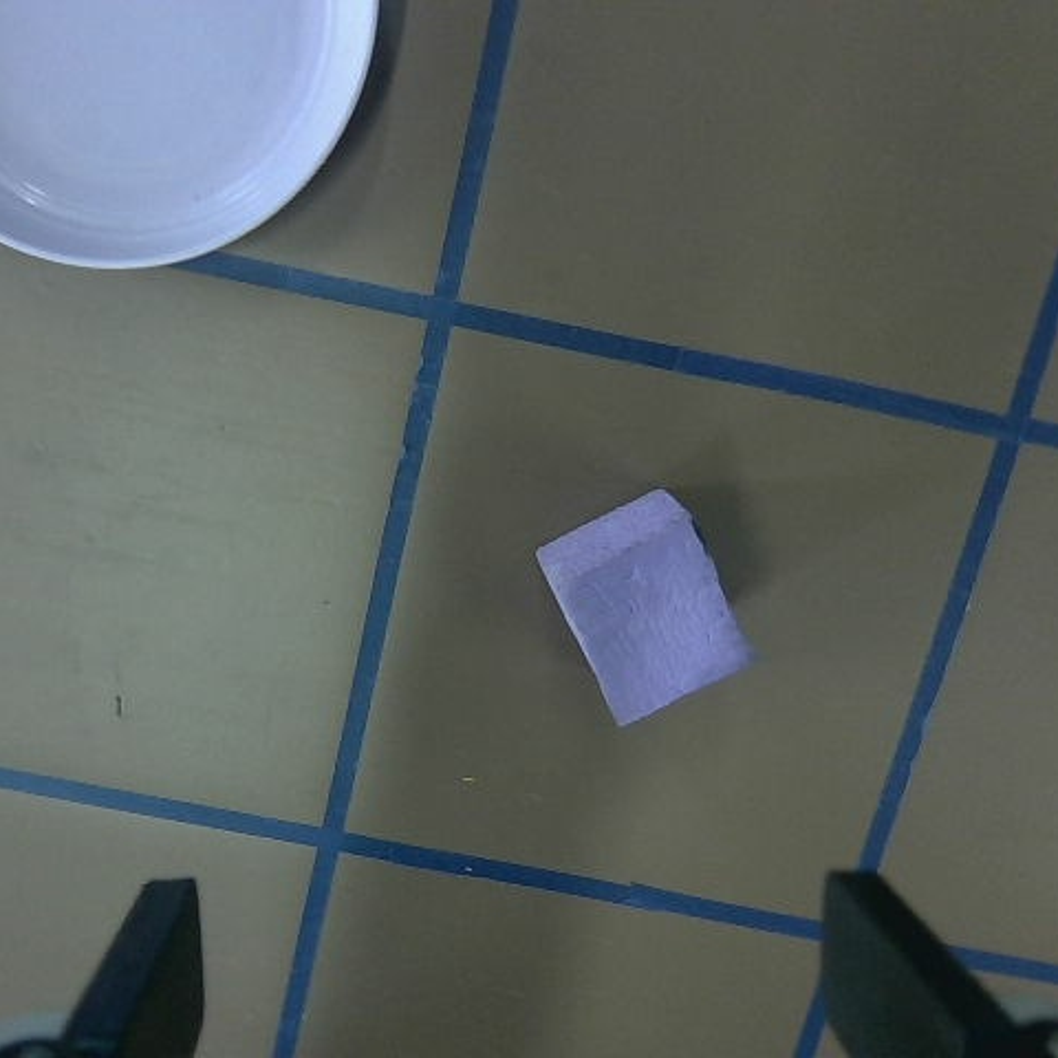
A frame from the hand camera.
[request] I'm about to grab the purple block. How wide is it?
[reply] Around 5.5 cm.
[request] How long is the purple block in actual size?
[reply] Around 7.8 cm.
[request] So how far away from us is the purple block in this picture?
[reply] Around 37.2 cm.
